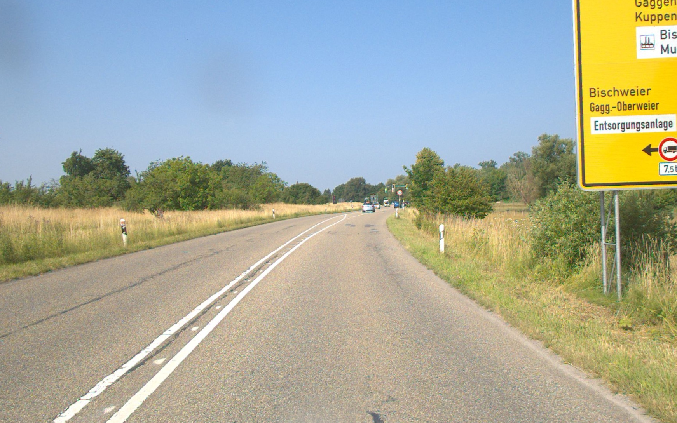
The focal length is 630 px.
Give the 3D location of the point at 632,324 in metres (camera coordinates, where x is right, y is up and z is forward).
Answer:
(3.97, -1.45, 8.55)

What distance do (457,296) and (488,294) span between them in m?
0.91

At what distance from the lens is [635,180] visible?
9.96 meters

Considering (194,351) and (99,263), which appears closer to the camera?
(194,351)

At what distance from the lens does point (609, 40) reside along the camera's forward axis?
9.98 meters

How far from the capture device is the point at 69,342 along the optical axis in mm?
7092

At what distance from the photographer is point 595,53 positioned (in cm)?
996

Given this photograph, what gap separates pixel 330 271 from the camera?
1497 centimetres

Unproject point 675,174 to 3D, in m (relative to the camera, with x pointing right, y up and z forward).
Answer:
(5.32, 0.55, 9.97)

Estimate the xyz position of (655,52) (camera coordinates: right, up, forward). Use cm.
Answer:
(501, 239, 996)

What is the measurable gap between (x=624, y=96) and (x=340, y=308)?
5501mm

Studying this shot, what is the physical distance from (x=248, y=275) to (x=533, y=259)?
21.4 ft

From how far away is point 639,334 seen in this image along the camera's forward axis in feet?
27.2

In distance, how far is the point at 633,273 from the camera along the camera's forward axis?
1269 cm

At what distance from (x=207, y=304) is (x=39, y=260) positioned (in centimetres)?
904

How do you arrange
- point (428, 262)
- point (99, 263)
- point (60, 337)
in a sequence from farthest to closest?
point (428, 262), point (99, 263), point (60, 337)

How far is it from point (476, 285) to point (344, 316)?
11.9ft

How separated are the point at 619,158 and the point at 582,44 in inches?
74.7

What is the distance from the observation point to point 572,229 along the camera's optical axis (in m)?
13.3

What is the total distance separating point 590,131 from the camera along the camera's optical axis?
9.98 metres

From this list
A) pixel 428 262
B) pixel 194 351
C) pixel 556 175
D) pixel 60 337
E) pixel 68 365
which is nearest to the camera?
pixel 68 365

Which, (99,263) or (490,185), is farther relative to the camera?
(490,185)

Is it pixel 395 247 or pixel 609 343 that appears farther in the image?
pixel 395 247
